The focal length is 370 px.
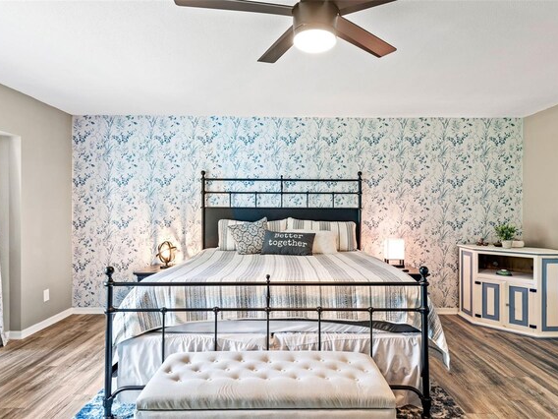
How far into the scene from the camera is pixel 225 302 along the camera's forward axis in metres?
2.34

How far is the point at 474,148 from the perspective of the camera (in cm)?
446

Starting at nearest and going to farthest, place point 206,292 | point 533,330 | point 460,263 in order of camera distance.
point 206,292
point 533,330
point 460,263

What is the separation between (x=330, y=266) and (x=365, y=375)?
4.05 feet

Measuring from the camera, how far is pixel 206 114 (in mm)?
4431

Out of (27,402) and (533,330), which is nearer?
(27,402)

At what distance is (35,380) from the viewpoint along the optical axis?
2.75 m

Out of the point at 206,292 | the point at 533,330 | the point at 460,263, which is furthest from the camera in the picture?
the point at 460,263

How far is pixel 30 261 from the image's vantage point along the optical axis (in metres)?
3.84

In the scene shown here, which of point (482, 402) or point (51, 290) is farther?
point (51, 290)

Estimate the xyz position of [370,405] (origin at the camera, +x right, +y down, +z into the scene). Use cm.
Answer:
(41, 88, 165)

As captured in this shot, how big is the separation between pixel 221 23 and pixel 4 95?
97.5 inches

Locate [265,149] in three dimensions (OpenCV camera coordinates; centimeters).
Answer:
(-16, -73, 454)

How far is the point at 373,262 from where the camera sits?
10.6ft

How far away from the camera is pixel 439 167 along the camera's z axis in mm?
4483

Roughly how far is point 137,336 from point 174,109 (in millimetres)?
2730

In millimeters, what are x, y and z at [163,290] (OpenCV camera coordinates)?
(-728, 511, 2354)

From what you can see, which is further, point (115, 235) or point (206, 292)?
point (115, 235)

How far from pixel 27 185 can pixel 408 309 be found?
376cm

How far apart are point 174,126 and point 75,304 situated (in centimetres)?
247

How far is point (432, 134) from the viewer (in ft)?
14.7

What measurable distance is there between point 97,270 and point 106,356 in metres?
2.65

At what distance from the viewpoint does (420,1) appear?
79.6 inches
